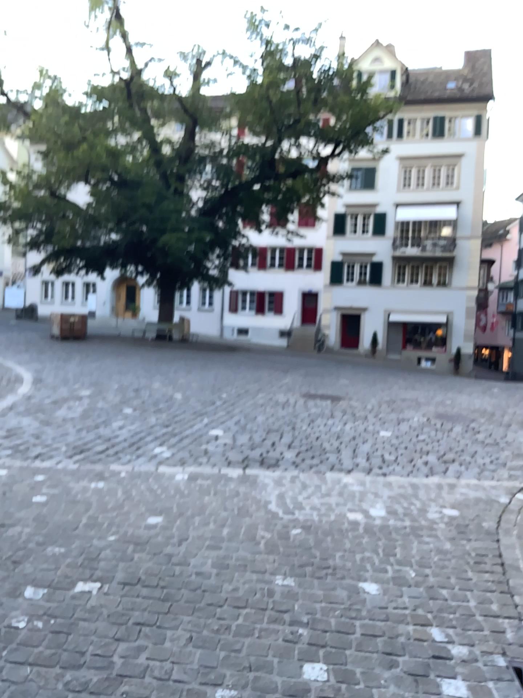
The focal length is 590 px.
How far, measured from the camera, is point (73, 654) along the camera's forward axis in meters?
2.22

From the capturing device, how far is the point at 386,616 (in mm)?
2689

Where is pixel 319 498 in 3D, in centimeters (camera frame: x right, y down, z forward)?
(43, 115, 428)

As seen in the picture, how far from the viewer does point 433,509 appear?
415 centimetres

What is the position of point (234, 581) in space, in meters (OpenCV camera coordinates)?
(-0.13, 1.19, 2.92)

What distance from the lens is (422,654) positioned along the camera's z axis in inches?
95.0

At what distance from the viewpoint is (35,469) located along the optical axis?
4.32m

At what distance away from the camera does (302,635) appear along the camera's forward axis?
2477 millimetres

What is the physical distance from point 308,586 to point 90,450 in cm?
259

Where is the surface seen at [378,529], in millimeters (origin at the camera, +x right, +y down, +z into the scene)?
(760, 1204, 3770)

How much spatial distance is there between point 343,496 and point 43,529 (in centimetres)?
212

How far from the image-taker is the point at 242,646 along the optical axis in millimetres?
2348

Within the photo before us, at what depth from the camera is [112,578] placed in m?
2.85

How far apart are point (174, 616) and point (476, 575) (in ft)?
5.49

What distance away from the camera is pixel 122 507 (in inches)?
150
